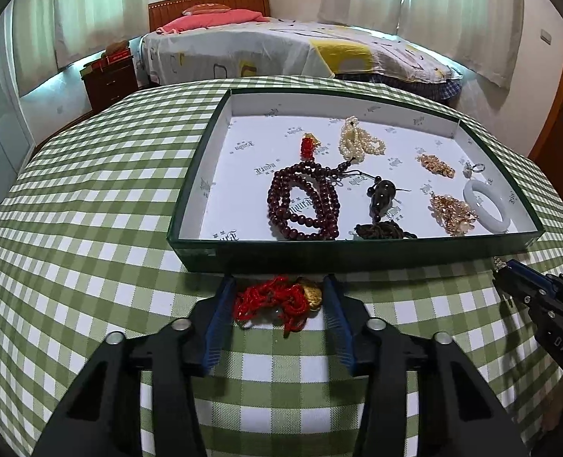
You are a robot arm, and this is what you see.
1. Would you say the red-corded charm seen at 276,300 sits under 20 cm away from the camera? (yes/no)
yes
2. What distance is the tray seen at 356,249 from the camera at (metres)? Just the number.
0.111
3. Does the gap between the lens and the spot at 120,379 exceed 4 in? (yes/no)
no
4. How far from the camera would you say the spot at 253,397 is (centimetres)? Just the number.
9.2
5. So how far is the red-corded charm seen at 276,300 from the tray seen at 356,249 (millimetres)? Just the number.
48
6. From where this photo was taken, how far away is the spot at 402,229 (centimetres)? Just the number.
15.7
